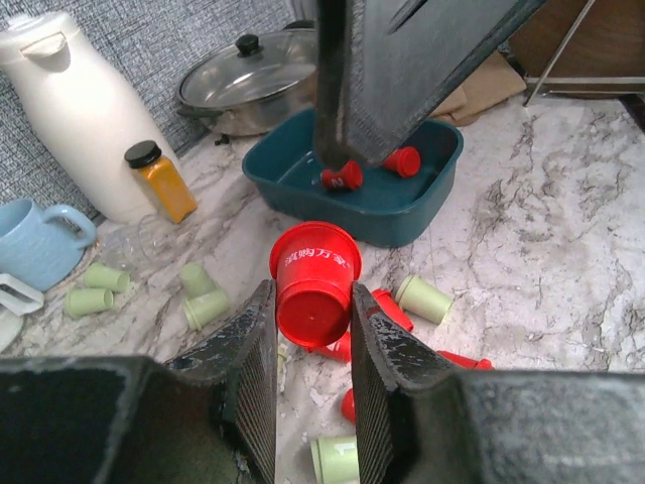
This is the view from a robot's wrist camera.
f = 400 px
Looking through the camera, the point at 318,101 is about 18.5 cm away.
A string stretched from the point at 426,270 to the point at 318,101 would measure 25.0 cm.
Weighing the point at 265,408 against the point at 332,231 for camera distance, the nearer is the point at 265,408.
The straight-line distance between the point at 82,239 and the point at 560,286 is 54.7 cm.
